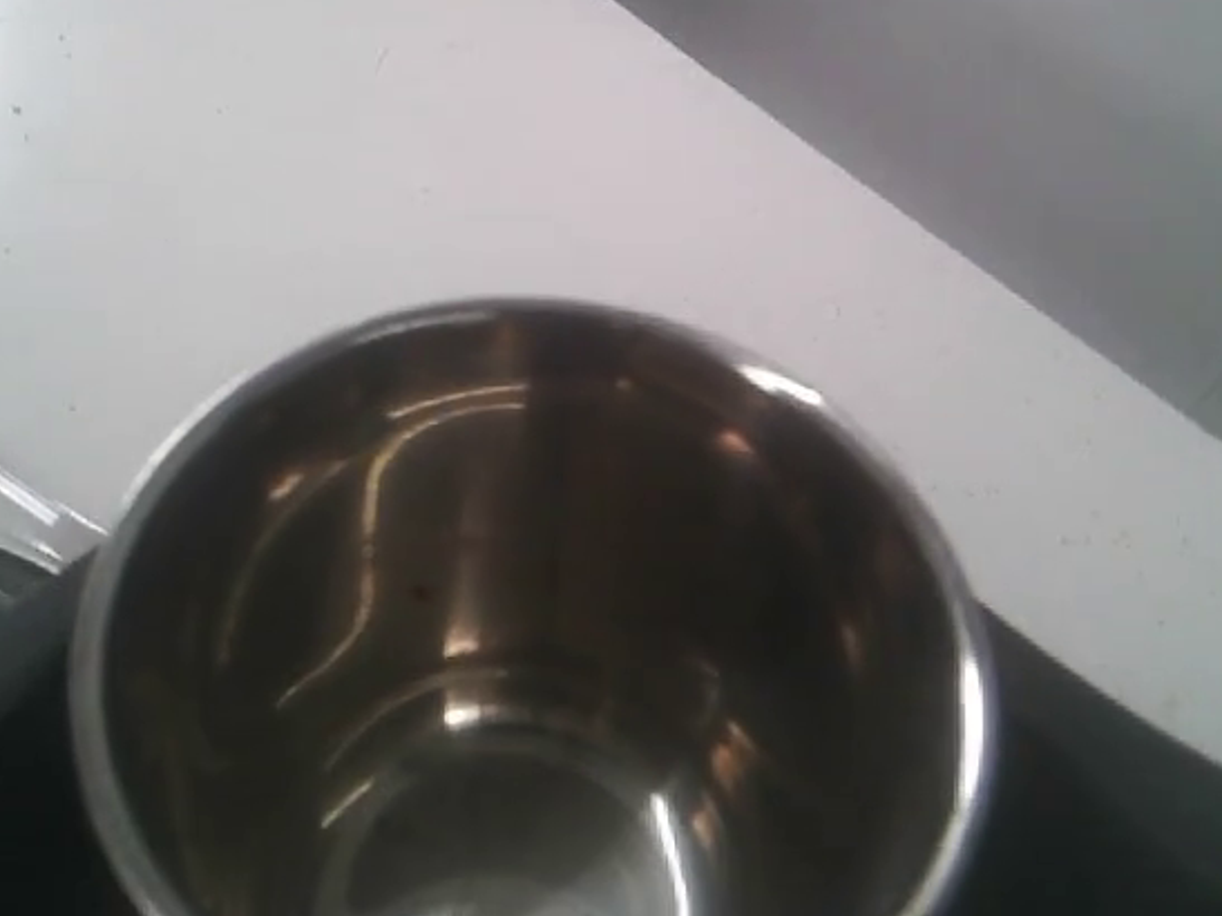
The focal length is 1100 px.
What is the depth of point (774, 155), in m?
0.506
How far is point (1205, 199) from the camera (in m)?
0.772
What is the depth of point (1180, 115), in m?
0.760
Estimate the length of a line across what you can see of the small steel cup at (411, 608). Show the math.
Physical span ≈ 7.5 cm
Edge pixels: (79, 608), (972, 608)
Apparent span = 972 − 79 = 893 px
